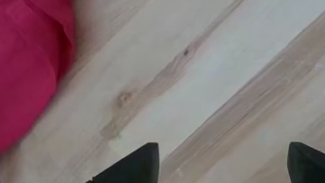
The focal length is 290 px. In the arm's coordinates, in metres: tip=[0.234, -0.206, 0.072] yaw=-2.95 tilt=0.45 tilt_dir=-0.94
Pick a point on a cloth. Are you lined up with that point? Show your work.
Cloth: at (4, 50)
Spot straight below the gripper: (241, 143)
Gap right in the picture: about -0.183 m
Gap up in the picture: about 0.071 m
Picture right, in the arm's axes = (cos(yaw), sin(yaw)) = (cos(-2.95), sin(-2.95)) = (-0.982, -0.190)
Picture up, in the arm's axes = (-sin(yaw), cos(yaw)) = (0.190, -0.982)
Move = gap right * picture right + gap up * picture up = -0.183 * (-0.982, -0.190) + 0.071 * (0.190, -0.982) = (0.193, -0.035) m
Target = tip + move = (0.234, -0.206) + (0.193, -0.035) = (0.427, -0.241) m
Distance to move = sqrt(0.193^2 + (-0.035)^2) = 0.196 m
Lined up (within 0.02 m)? 0.196 >= 0.02, so no
